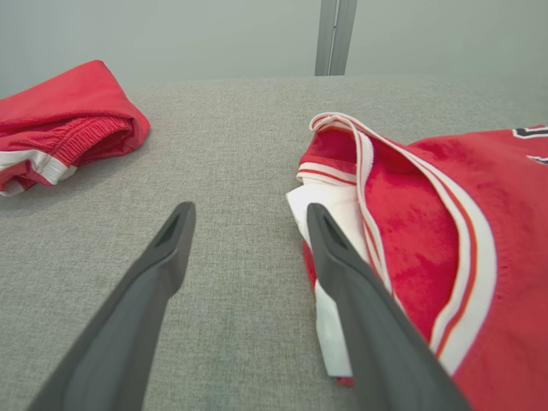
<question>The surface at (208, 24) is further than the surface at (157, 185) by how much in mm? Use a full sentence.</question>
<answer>Relative to the camera, the surface at (208, 24) is deeper than the surface at (157, 185) by 380mm.</answer>
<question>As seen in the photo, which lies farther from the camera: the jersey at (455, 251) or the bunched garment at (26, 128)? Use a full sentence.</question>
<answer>Of the jersey at (455, 251) and the bunched garment at (26, 128), the one with the larger depth is the bunched garment.</answer>
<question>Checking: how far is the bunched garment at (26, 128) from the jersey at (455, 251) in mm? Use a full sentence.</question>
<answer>distance from the bunched garment at (26, 128) to the jersey at (455, 251) is roughly 285mm</answer>
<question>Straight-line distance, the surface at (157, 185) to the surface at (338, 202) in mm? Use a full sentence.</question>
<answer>The estimated distance from the surface at (338, 202) to the surface at (157, 185) is 137mm.</answer>
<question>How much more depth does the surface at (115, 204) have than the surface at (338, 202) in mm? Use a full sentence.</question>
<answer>The offset in depth of the surface at (115, 204) relative to the surface at (338, 202) is 31mm.</answer>
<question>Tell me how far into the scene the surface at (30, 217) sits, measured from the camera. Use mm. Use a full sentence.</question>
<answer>Along the camera's viewing axis, the surface at (30, 217) is 191mm out.</answer>
